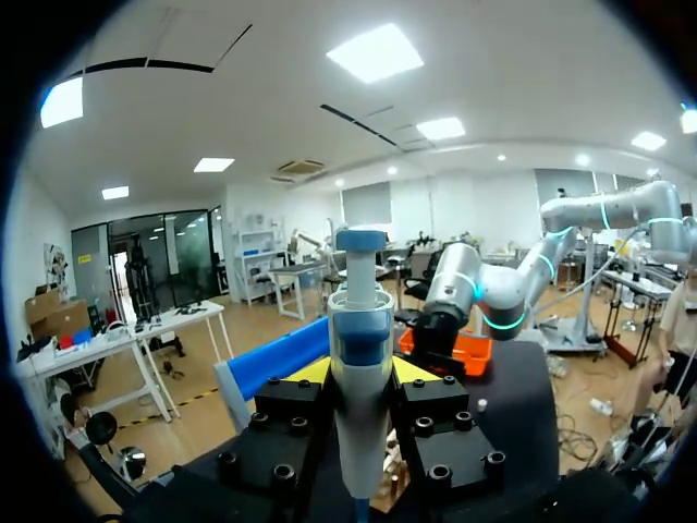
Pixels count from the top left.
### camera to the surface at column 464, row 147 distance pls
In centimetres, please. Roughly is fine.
I'd estimate 314 centimetres.

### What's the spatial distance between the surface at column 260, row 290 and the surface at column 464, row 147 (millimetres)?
Roughly 4737 millimetres in a straight line.

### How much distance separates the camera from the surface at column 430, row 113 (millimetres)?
2267 millimetres, roughly.

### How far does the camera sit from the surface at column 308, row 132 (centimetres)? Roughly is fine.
Depth: 262 centimetres.

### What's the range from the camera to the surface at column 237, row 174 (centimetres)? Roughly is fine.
Maybe 378 centimetres.

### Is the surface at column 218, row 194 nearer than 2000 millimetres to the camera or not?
No

